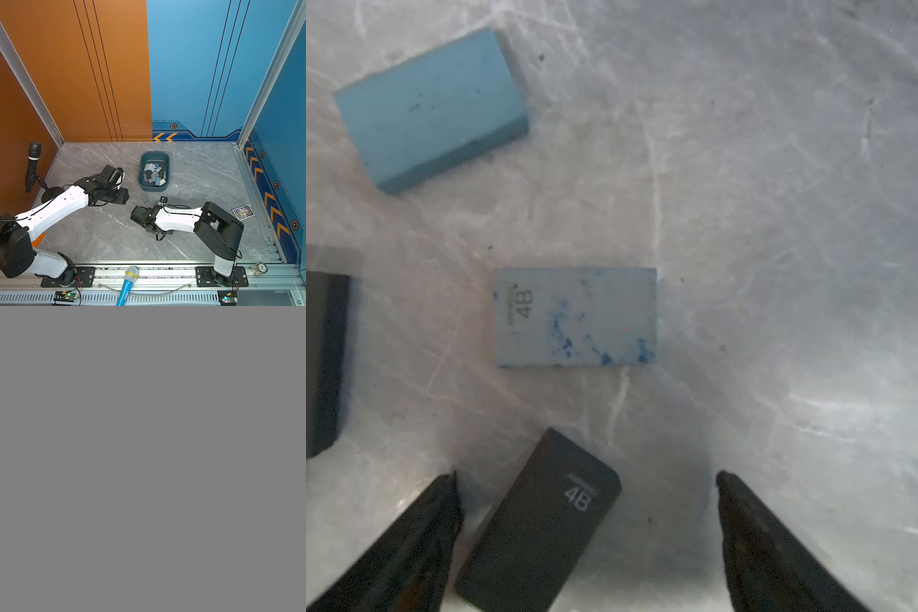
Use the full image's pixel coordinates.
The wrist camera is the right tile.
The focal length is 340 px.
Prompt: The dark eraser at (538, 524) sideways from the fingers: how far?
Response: left 0.014 m

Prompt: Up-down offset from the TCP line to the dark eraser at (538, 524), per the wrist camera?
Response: down 0.003 m

